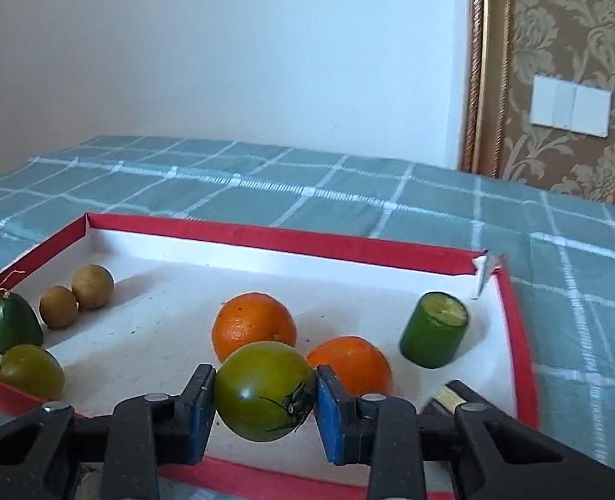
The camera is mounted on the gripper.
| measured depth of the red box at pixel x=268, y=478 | 15.0 centimetres. |
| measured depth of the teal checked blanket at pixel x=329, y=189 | 50.1 centimetres. |
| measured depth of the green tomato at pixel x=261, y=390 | 11.7 centimetres. |
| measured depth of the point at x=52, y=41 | 82.4 centimetres. |
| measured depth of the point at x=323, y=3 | 76.6 centimetres. |
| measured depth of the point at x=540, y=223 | 44.7 centimetres. |
